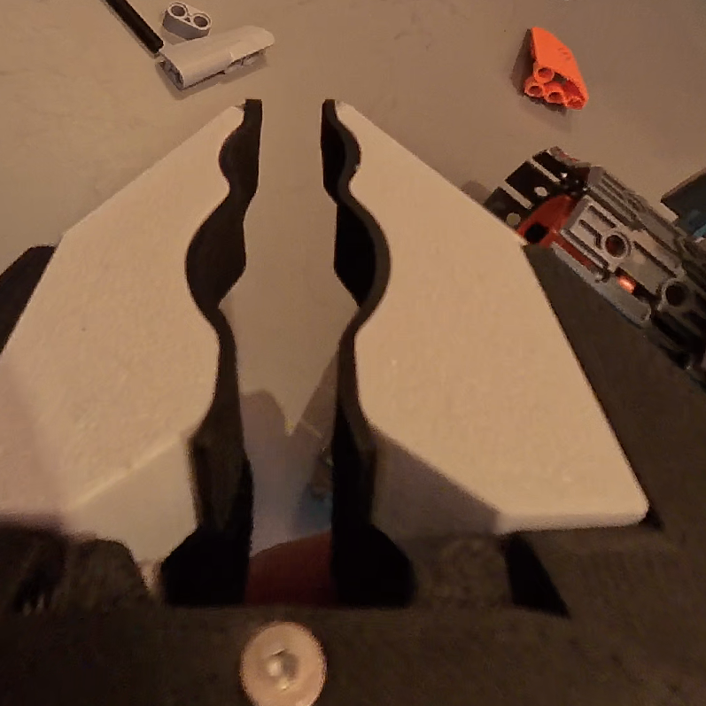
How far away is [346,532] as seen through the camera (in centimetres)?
18.9

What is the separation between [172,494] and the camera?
2.88 inches

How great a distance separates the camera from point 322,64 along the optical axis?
0.24m

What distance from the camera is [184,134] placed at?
0.21 meters

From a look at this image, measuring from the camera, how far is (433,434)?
0.246 ft

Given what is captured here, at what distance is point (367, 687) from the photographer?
0.184 ft

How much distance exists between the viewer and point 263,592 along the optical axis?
18.6 cm

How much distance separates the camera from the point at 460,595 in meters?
0.06

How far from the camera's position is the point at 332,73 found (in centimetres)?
23.7
